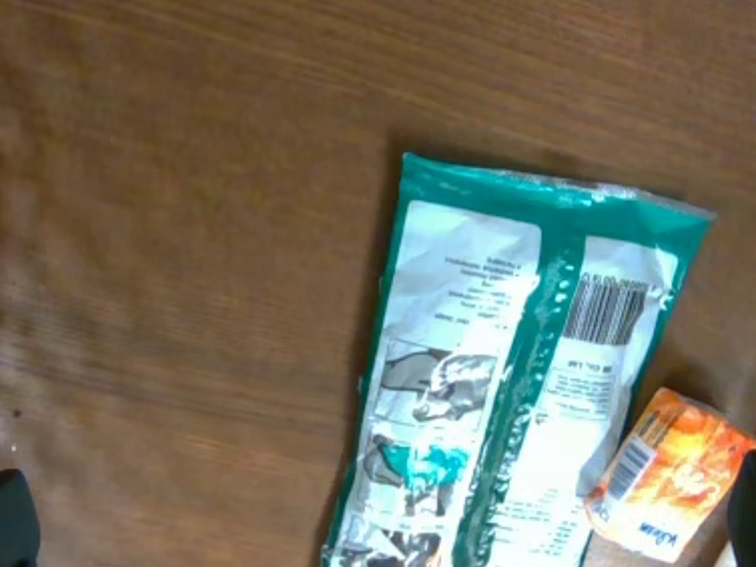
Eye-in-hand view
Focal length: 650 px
Going from the orange packet at (662, 485) to the barcode at (610, 299), what are the camera-frame left/right, up/down and forward/back distances?
[a] 2.8 cm to the right, 8.6 cm down, 0.9 cm back [b] 2.8 cm to the right, 8.6 cm up, 0.9 cm back [c] 2.8 cm to the left, 8.6 cm up, 0.9 cm back [d] 2.8 cm to the left, 8.6 cm down, 0.9 cm back
c
In image coordinates, must the orange packet at (662, 485) move up or down to reach the green-and-white plastic packet at (538, 263)?
[a] up [b] down
a
Does the green-and-white plastic packet at (538, 263) lie to the right of the claw here?
[a] Yes [b] No
a
Assess: does a 9 cm forward motion of the gripper leave the fingertips short of the green-and-white plastic packet at (538, 263)?
[a] No [b] Yes
b
